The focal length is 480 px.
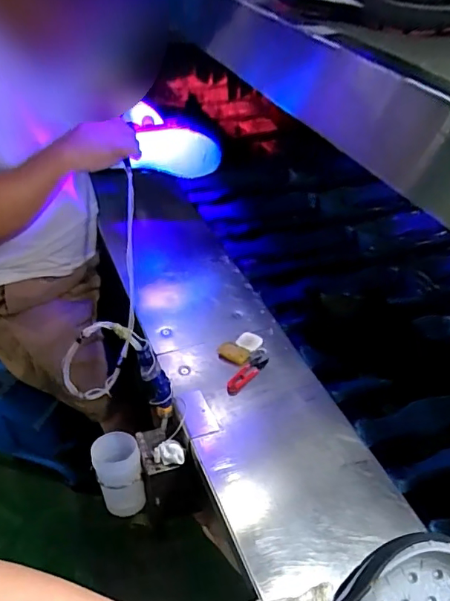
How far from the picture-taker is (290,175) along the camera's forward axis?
148.9 cm

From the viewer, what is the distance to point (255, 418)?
27.76 inches

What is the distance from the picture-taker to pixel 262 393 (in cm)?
74.3

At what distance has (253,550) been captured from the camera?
0.544 meters

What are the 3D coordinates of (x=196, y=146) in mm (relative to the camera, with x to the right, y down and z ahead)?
(-55, -274, 1011)

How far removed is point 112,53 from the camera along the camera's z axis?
1.184 m

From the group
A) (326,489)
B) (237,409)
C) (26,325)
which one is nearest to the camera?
(326,489)

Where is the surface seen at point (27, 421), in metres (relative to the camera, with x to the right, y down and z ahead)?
(-0.522, 0.325, 1.230)

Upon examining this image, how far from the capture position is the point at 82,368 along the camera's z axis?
1.017 m

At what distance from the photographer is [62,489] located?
4.281ft

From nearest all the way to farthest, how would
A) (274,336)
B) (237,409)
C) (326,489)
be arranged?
(326,489), (237,409), (274,336)

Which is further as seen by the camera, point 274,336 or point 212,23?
point 212,23

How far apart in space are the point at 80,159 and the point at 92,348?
1.245ft

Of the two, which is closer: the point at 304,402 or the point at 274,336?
the point at 304,402

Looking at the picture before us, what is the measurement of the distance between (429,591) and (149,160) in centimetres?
88.2

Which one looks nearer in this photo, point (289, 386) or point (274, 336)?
point (289, 386)

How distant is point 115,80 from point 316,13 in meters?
0.627

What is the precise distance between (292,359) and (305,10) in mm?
481

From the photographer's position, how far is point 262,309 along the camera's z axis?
895 millimetres

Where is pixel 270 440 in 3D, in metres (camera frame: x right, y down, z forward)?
(0.067, 0.206, 0.677)

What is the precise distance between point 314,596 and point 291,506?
0.283 meters

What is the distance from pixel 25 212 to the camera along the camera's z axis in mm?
865

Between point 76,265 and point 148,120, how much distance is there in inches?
12.91
